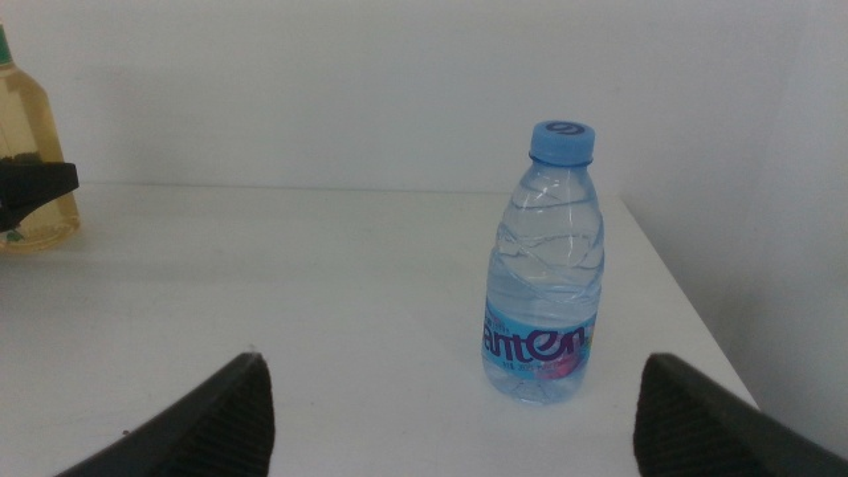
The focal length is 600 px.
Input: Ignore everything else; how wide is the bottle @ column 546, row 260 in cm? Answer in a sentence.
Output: I'd say 6.4 centimeters.
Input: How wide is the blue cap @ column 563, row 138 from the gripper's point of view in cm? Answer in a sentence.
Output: I'd say 3.0 centimeters.
